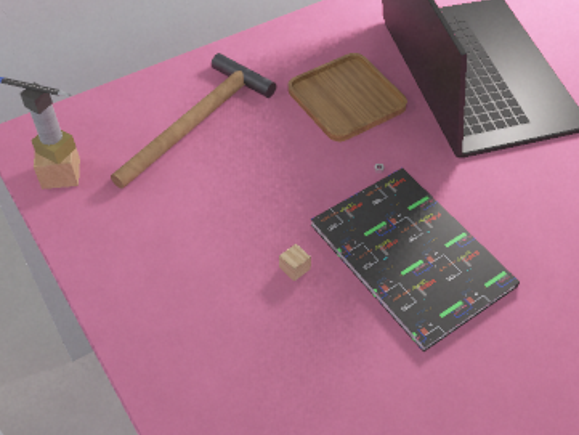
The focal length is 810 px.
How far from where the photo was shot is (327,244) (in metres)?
1.07

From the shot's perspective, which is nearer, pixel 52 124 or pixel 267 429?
pixel 267 429

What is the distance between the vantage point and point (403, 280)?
3.362ft

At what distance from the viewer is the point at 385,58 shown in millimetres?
1301

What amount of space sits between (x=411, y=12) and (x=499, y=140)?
0.752ft

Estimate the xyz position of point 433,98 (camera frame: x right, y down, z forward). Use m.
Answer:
(0.216, -0.177, 1.188)

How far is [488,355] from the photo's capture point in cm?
97.2

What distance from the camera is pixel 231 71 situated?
1252 millimetres

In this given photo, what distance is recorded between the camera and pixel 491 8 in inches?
53.55

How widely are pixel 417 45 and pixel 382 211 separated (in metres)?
0.27

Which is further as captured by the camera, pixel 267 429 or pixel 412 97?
pixel 412 97

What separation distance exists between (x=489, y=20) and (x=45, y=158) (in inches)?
29.61

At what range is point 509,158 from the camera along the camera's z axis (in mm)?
1167

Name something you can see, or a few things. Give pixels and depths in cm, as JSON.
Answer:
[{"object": "hammer", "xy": [194, 116], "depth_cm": 119.0}, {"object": "book", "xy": [414, 257], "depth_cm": 104.5}, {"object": "cylinder", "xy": [47, 126], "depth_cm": 106.1}]

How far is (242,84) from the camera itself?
1.25 m

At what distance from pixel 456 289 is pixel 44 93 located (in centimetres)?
57.2

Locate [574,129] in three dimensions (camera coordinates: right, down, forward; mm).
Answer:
(430, -133, 1186)

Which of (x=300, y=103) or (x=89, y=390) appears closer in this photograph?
(x=300, y=103)
